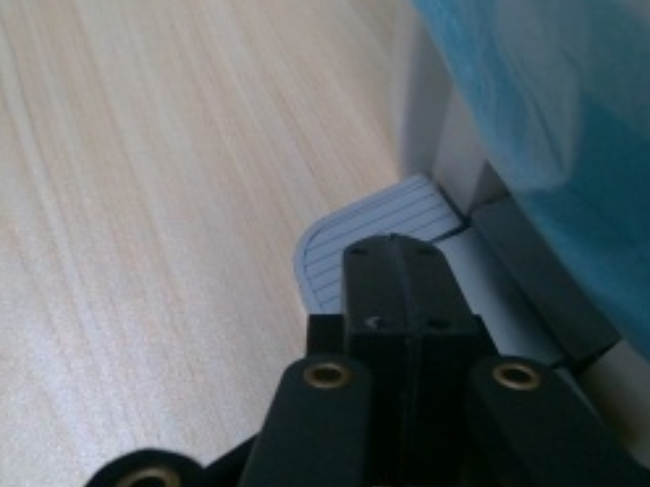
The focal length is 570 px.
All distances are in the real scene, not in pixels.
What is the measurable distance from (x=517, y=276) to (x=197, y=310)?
2.73 inches

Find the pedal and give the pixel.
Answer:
[370, 226]

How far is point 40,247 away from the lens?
136 mm

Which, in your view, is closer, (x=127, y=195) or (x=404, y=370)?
(x=404, y=370)

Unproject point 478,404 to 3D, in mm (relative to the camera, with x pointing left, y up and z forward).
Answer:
(-17, -18, 64)

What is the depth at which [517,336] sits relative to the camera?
9.5cm

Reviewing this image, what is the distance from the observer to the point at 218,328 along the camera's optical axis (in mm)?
125

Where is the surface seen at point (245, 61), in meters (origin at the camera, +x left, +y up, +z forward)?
(0.024, 0.055, 0.172)

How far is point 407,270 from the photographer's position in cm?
8.6

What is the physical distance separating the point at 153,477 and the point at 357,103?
5.02 inches

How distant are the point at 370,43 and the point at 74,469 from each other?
0.461 ft

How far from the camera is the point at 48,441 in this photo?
0.112 meters

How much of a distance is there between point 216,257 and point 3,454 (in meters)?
0.058

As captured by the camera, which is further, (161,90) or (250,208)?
(161,90)

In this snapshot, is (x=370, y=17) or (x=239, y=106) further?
(x=370, y=17)

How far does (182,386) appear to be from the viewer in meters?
0.118

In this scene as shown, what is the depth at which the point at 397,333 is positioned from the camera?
0.072 meters

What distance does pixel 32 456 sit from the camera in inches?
4.35
